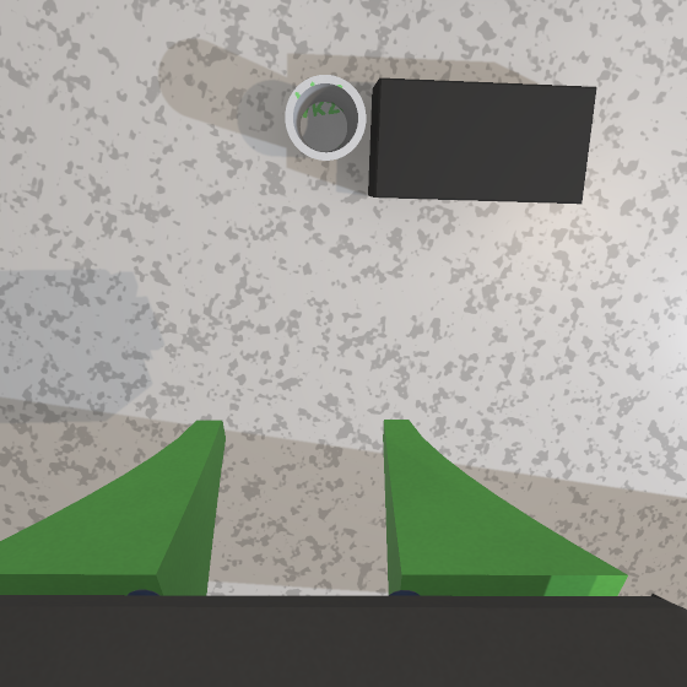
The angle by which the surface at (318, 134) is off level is 0 deg.
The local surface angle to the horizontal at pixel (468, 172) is 0 deg.
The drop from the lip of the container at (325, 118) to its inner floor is 0.043 metres.
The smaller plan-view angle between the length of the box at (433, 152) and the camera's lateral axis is 2 deg.
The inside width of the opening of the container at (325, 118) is 0.027 metres.
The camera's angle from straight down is 15 deg.
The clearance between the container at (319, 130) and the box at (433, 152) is 0.007 metres.
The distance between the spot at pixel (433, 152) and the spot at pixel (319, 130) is 0.059 metres.
